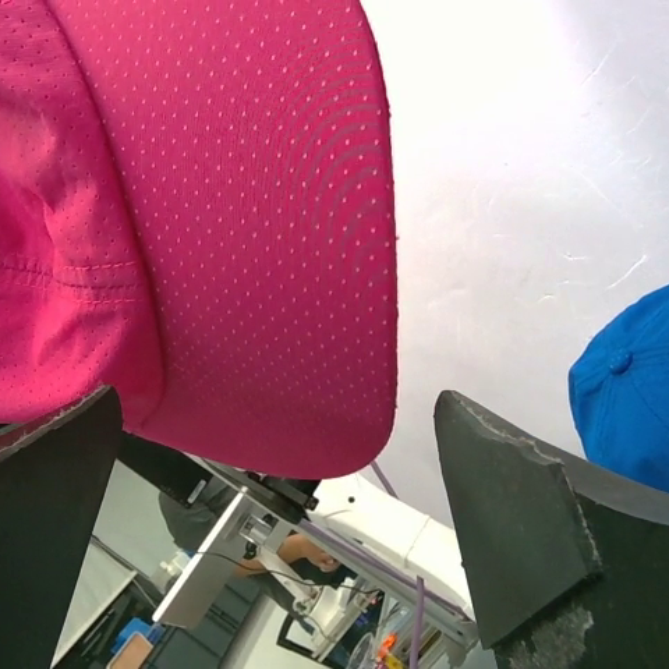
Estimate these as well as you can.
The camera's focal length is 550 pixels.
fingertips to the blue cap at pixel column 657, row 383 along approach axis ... 84 mm.
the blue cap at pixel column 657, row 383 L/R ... Right.
